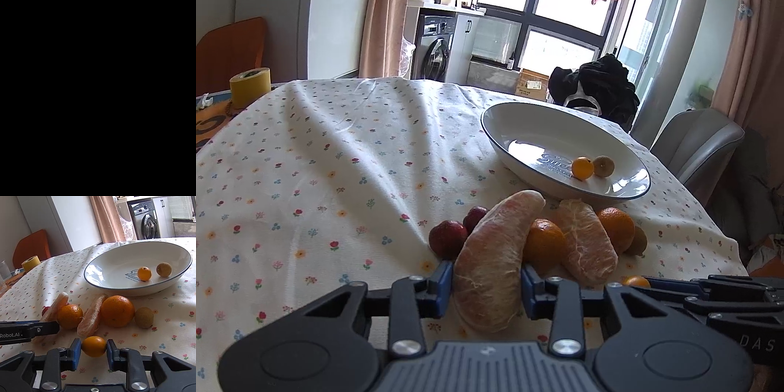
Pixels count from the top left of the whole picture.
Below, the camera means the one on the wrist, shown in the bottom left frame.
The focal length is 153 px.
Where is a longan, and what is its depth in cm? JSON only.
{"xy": [144, 317], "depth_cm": 17.8}
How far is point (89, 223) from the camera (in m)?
1.108
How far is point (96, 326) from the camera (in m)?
0.188
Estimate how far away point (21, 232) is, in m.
1.232
